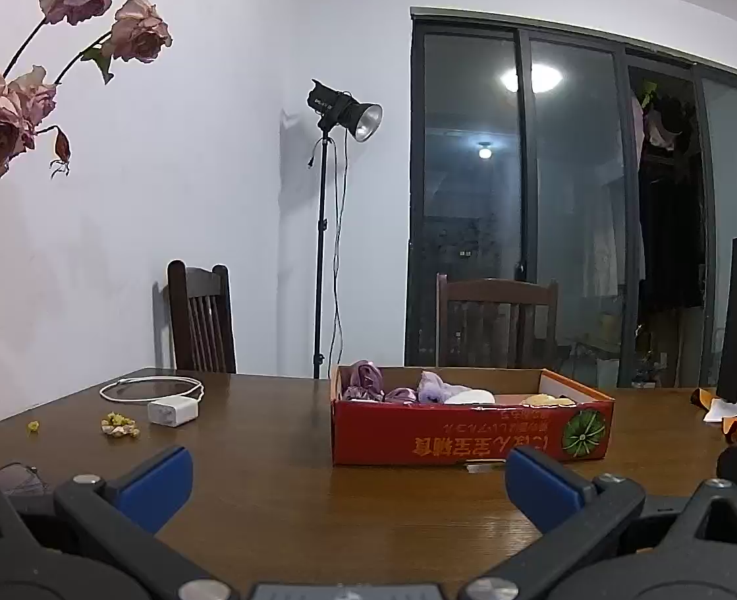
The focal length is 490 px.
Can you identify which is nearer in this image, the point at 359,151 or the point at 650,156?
the point at 359,151

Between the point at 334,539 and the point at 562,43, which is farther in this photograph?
the point at 562,43

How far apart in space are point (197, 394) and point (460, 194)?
74.29 inches

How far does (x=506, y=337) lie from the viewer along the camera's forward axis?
174.0 cm

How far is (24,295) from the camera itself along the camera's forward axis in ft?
1.968

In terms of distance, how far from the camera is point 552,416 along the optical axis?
0.511m

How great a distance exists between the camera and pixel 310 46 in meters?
2.255

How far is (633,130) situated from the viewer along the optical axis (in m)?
2.260

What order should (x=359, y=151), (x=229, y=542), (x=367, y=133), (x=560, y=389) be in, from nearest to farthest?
(x=229, y=542), (x=560, y=389), (x=367, y=133), (x=359, y=151)

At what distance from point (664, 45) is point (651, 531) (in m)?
3.025

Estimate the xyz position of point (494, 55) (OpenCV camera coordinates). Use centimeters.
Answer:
(67.2, -130.4, 233.1)

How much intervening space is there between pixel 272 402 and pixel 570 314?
2004 mm

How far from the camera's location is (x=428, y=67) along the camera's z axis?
2.353m

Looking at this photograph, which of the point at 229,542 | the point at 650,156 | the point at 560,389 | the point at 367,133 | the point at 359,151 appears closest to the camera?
the point at 229,542

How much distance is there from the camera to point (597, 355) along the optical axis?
7.770 feet

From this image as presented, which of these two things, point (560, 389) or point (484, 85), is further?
point (484, 85)

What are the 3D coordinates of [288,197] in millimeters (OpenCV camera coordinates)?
(-370, -482, 2259)

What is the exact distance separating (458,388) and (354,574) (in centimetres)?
43.8

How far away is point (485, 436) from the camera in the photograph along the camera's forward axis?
50.8 cm

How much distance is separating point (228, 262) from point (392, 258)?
901 mm

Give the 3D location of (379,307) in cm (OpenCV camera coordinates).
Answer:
(4.8, 3.4, 226.9)

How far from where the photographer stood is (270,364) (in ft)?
7.136

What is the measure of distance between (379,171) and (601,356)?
1.469 metres
